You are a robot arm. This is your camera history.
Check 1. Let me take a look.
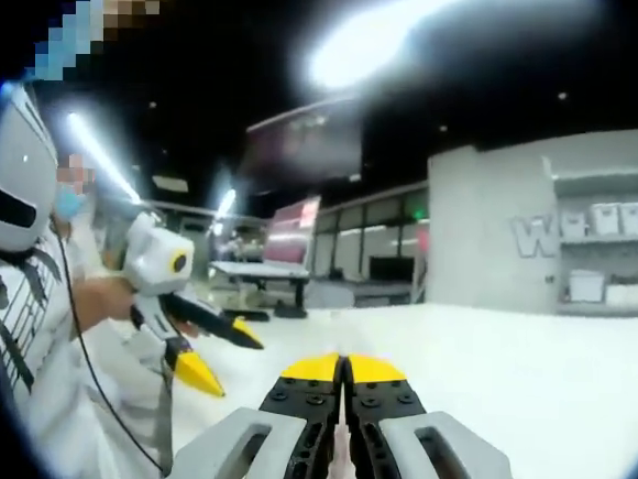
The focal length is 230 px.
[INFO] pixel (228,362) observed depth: 0.3 meters
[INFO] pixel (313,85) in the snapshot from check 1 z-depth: 2.1 meters
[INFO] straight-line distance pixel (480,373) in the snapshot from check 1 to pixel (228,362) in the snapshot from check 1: 0.4 meters
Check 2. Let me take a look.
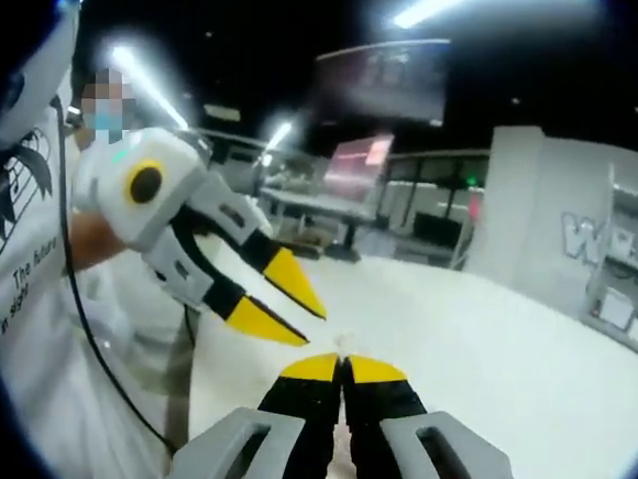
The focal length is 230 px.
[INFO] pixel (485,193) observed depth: 2.3 meters
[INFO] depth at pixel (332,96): 0.7 meters
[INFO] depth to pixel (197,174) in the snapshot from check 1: 3.9 meters
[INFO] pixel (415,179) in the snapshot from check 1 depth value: 3.6 meters
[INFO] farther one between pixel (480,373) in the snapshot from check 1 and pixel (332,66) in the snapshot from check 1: pixel (332,66) in the snapshot from check 1
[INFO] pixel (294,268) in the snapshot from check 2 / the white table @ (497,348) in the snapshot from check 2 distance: 0.3 meters
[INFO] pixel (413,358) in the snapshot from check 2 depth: 0.2 meters
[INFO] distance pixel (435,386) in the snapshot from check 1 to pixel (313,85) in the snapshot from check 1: 2.7 meters
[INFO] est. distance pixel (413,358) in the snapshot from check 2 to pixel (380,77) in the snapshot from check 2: 0.8 meters
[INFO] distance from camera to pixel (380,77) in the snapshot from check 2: 0.6 meters
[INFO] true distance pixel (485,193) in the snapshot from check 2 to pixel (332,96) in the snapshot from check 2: 2.5 meters
